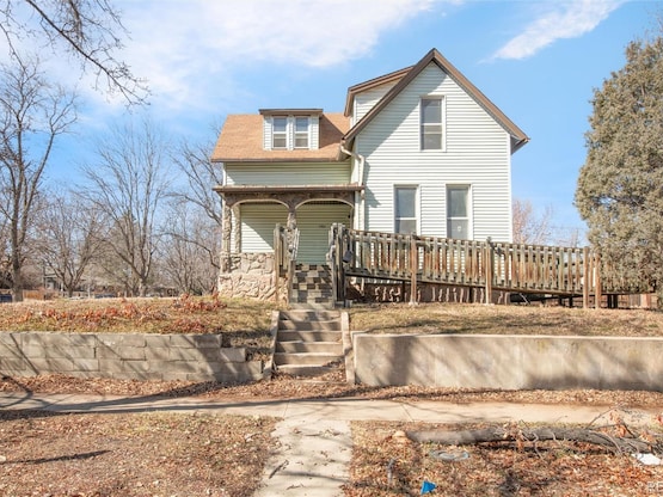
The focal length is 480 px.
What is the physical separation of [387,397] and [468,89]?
12300 mm

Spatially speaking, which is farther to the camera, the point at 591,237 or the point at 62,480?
the point at 591,237

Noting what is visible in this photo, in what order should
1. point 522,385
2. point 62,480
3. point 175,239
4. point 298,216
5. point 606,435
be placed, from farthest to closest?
point 175,239 → point 298,216 → point 522,385 → point 606,435 → point 62,480

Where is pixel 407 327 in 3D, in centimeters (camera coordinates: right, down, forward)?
(134, 139, 838)

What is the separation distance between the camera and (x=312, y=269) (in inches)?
545

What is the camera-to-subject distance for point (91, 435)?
190 inches

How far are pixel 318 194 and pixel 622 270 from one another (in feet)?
29.9

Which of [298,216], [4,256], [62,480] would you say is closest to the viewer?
[62,480]

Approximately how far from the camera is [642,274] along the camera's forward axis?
42.3ft

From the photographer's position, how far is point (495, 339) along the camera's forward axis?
703cm

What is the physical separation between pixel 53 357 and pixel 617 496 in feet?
24.7

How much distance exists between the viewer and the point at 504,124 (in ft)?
51.1

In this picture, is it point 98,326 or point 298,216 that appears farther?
point 298,216

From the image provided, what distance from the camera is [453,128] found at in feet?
51.6

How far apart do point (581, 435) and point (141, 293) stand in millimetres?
26998

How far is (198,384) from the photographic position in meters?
7.19

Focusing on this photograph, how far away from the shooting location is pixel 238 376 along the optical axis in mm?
7325

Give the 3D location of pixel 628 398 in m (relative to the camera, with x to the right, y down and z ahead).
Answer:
(4.11, 2.07, 6.56)

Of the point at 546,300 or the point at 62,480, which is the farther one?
the point at 546,300

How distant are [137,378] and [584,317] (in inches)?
327

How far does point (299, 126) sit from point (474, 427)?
15.3 metres

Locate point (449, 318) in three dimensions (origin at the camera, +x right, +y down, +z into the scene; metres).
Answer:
(2.29, 1.35, 9.25)

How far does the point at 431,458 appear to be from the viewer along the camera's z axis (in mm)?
4174
